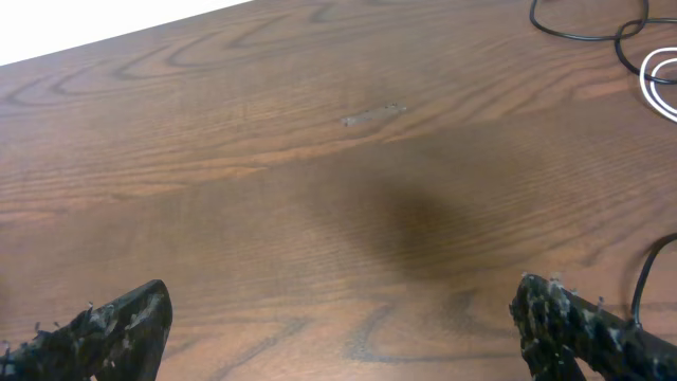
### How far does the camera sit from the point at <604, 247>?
31.1cm.

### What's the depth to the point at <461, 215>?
34.8cm.

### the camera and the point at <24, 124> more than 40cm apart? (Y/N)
Y.

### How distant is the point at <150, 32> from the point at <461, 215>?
58.9cm.

